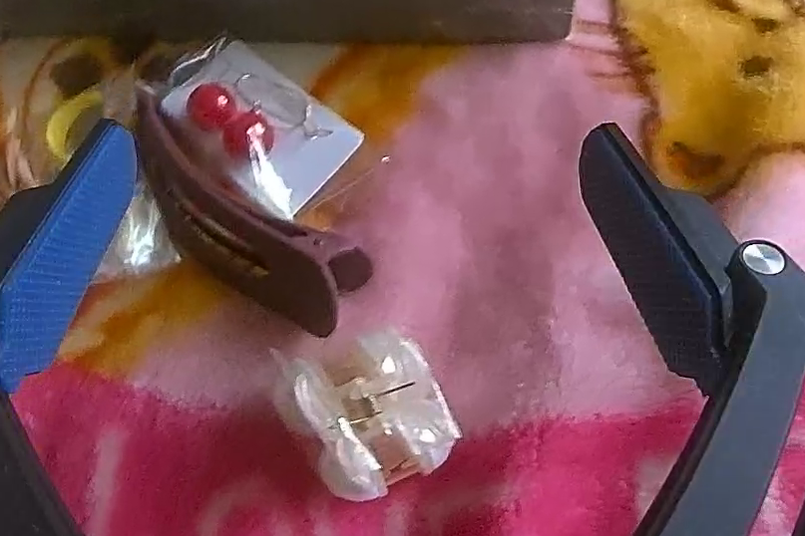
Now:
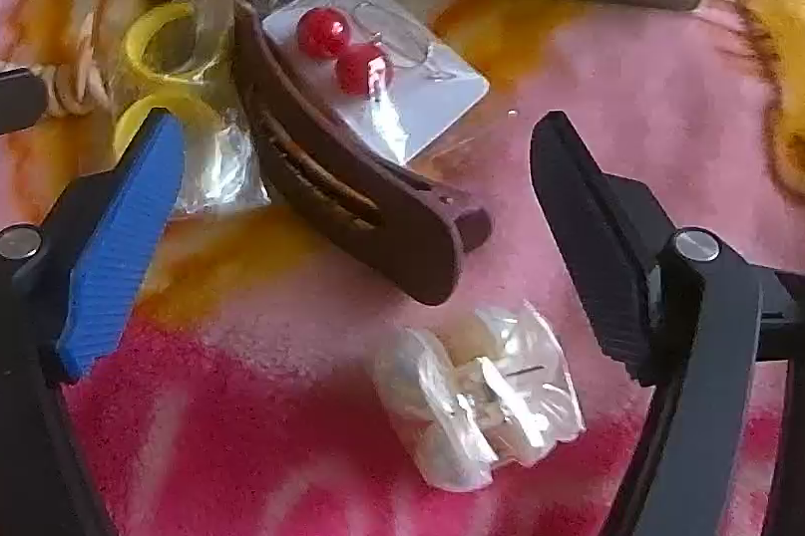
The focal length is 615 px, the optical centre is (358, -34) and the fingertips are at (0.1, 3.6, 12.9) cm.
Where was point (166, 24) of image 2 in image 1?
[80, 112]
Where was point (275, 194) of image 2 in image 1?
[183, 252]
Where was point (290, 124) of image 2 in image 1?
[188, 189]
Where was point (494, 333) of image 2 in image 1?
[372, 356]
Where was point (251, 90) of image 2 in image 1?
[155, 162]
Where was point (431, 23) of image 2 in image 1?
[310, 86]
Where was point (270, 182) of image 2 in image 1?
[178, 242]
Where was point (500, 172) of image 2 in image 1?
[380, 214]
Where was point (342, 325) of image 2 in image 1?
[249, 361]
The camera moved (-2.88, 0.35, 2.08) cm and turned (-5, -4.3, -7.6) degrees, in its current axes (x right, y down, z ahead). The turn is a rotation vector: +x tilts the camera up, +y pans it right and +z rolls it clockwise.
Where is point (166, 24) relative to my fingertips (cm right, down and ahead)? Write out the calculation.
Same point in image 1: (80, 112)
Lens distortion: too large to triangulate
Depth ≈ 20.0 cm
Right of the camera ≈ -6.5 cm
Down from the camera ≈ 2.0 cm
From the fingertips = (right, down, depth) - fingertips = (-6.5, 2.0, 20.0) - (0.1, 3.6, 12.9) = (-6.6, -1.6, 7.1) cm
Between the fingers? no
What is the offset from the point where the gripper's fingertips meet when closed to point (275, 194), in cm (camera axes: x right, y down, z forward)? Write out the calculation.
Same point in image 1: (183, 252)
Lens distortion: too large to triangulate
Depth ≈ 16.6 cm
Right of the camera ≈ -2.4 cm
Down from the camera ≈ 6.5 cm
From the fingertips = (right, down, depth) - fingertips = (-2.4, 6.5, 16.6) - (0.1, 3.6, 12.9) = (-2.5, 2.9, 3.7) cm
Between the fingers? no
